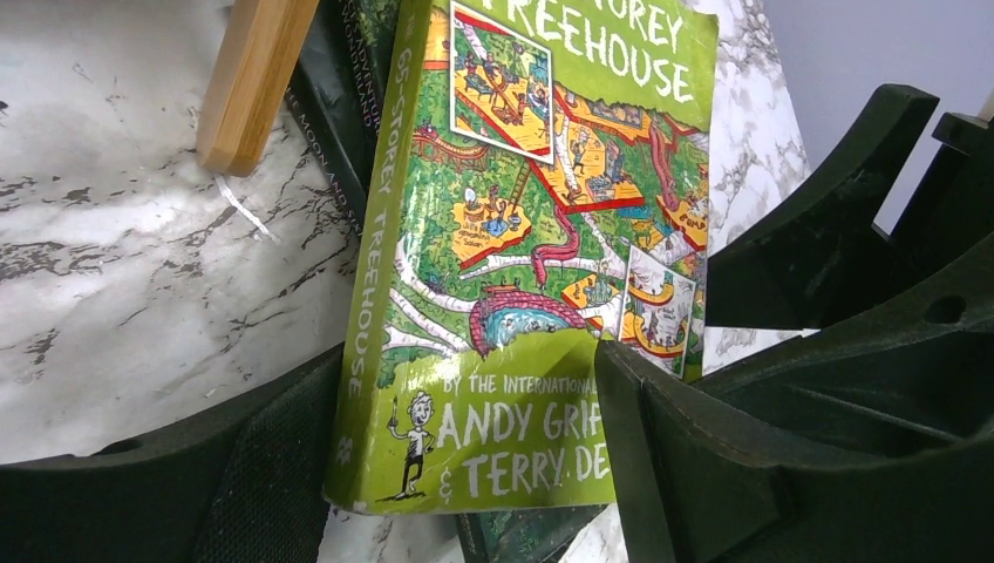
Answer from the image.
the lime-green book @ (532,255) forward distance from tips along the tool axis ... 1.9 centimeters.
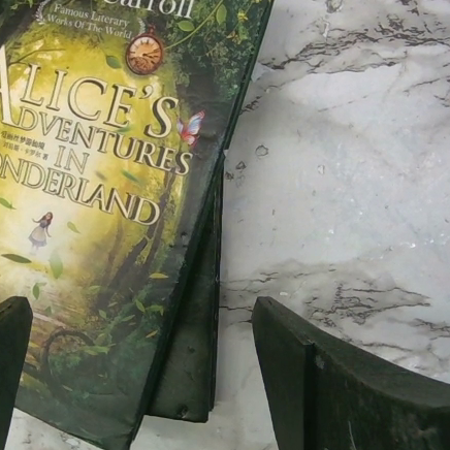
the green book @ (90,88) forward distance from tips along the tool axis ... 10.2 centimeters.
